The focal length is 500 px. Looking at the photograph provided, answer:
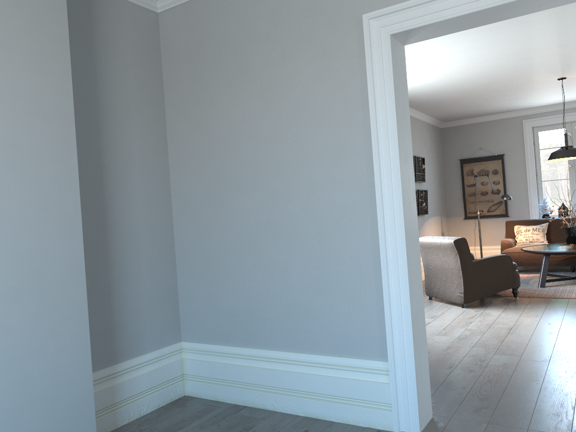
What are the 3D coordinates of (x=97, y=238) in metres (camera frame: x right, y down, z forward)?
(-1.13, 0.15, 2.95)

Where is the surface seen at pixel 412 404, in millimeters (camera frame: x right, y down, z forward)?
(643, 992, 2585)

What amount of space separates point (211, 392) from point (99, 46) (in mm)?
2308

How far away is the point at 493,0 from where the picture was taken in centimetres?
231

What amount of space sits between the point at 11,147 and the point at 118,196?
88 centimetres

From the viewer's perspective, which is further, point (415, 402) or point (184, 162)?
point (184, 162)

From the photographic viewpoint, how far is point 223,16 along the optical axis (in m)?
3.18

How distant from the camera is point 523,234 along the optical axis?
8.11 m

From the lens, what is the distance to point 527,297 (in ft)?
19.4

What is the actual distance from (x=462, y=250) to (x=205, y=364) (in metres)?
3.41

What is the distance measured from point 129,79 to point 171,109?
0.35m

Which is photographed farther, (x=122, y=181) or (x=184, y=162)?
(x=184, y=162)

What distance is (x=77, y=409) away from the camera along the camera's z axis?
2.46 m

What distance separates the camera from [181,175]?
3422mm

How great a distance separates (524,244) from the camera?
26.5ft

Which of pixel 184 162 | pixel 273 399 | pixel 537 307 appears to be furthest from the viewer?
pixel 537 307

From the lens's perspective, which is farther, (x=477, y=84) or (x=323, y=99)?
(x=477, y=84)

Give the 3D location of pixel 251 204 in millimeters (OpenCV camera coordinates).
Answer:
(-226, -52, 3110)

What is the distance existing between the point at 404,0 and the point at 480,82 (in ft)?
14.8

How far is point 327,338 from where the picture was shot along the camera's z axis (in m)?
2.85

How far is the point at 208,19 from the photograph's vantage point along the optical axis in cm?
325

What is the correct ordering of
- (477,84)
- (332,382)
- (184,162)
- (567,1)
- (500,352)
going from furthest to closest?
1. (477,84)
2. (500,352)
3. (184,162)
4. (332,382)
5. (567,1)

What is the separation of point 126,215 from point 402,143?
1743mm
